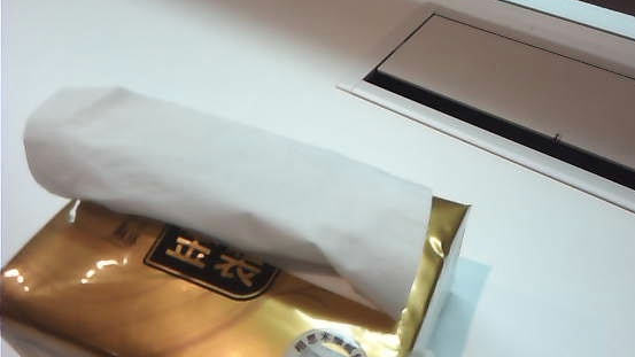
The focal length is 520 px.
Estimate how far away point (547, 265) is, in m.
0.240
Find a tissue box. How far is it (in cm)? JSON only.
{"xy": [129, 308], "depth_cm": 15.6}
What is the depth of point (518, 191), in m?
0.270
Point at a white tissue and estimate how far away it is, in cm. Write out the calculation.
Pixel: (296, 204)
Edge pixels: (33, 114), (419, 254)
Span in pixels = sqrt((419 - 33)**2 + (254 - 114)**2) = 411 px
Real span ~ 13.0 cm
Distance = focal length * real span / span in pixels = 520 * 13.0 / 411 = 16.4 cm
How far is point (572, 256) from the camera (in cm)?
24.4
